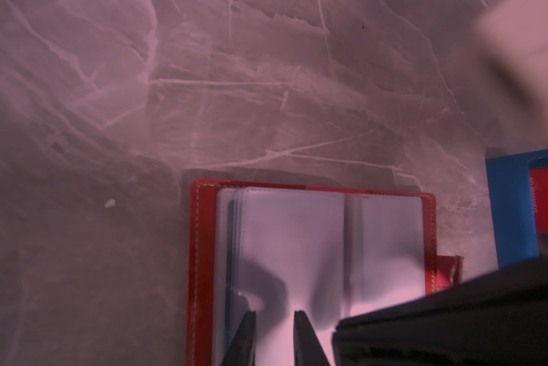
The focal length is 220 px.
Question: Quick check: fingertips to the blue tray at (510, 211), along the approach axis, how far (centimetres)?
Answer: 9.3 cm from the fingertips.

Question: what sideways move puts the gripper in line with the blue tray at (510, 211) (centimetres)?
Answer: 19.5 cm right to line up with the blue tray at (510, 211).

